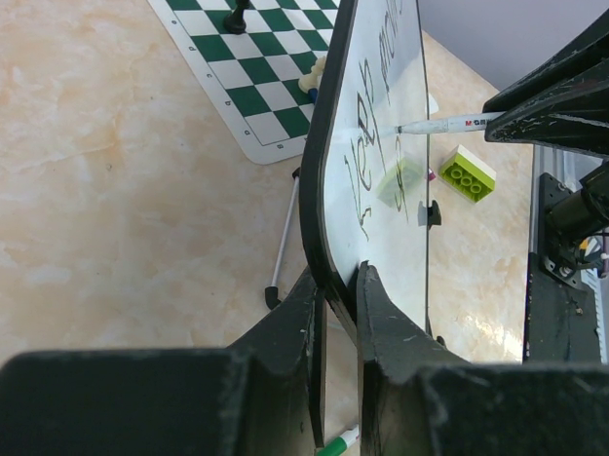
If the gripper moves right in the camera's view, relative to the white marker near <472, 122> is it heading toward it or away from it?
toward it
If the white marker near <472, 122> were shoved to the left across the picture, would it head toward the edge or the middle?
the middle
